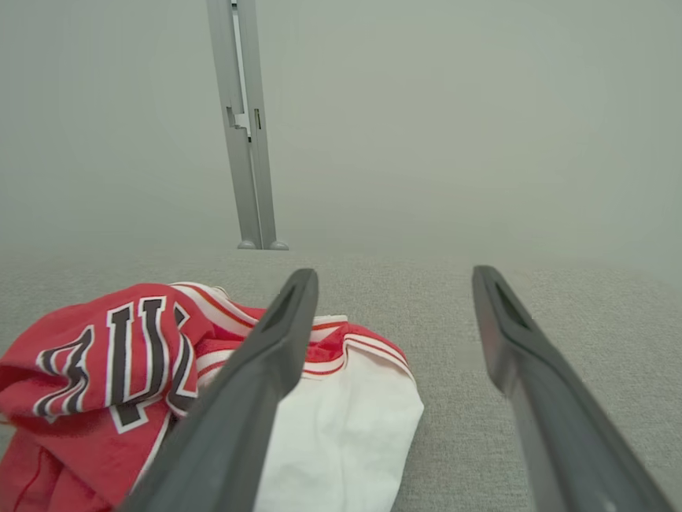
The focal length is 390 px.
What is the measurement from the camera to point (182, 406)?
0.193m

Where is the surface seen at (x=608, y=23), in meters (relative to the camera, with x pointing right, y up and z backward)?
(0.431, 0.377, -0.569)

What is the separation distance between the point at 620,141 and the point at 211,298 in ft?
2.444

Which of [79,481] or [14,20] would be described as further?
[14,20]

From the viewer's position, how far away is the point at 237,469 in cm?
6.3

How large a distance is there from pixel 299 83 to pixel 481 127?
0.327m

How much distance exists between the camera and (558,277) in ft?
1.399

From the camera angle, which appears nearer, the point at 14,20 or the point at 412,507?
the point at 412,507

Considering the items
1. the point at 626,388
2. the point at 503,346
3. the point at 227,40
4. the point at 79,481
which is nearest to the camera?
the point at 503,346

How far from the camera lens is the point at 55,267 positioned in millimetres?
453

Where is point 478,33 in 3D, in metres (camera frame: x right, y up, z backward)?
(0.223, 0.362, -0.601)

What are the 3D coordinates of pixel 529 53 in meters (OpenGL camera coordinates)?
(0.311, 0.336, -0.604)

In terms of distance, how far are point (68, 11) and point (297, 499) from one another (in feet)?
2.708

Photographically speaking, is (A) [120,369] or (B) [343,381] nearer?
(A) [120,369]

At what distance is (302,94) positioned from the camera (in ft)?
2.231

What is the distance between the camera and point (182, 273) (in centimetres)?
42.9

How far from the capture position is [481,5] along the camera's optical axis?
0.584 m

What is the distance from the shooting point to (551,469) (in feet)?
0.193

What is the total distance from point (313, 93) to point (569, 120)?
45.4 centimetres

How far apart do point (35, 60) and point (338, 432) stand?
33.33 inches

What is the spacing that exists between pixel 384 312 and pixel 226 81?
53.6 centimetres

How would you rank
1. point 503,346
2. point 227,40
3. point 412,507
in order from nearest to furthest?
point 503,346
point 412,507
point 227,40

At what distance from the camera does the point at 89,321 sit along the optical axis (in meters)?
0.203
